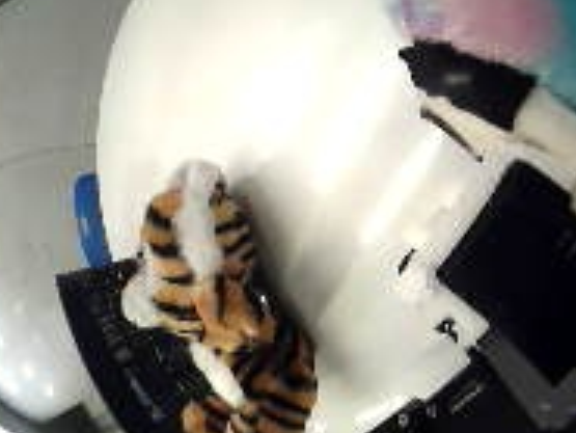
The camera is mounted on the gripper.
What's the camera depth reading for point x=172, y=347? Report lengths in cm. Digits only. 23.4
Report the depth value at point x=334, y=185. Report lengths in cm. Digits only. 10.6
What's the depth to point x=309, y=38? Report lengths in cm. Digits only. 10.1
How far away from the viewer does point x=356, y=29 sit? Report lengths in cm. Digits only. 8.5
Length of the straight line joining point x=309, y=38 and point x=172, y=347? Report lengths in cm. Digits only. 29.9
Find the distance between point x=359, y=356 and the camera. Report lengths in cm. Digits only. 11.5
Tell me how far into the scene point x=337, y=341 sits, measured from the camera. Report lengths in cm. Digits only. 12.3
